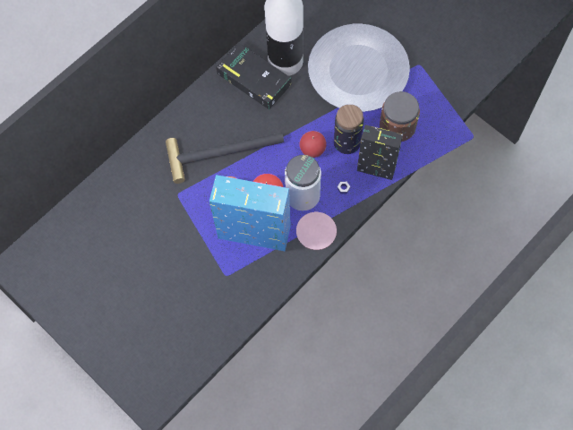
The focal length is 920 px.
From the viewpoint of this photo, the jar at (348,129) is 2.10 m away.
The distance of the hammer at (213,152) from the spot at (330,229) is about 0.34 m.
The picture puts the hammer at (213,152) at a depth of 2.20 m.
